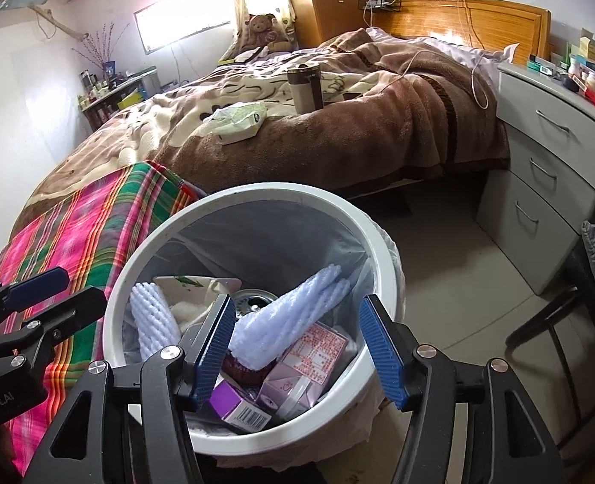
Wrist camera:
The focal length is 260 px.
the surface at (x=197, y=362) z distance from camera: 7.2 centimeters
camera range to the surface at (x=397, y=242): 80.9 centimeters
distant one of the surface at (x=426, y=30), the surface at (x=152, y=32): The surface at (x=152, y=32)
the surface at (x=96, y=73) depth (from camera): 163.1 centimeters
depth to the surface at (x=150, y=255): 23.4 centimeters
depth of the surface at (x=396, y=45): 72.2 centimeters
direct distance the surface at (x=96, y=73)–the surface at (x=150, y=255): 287.0 centimeters
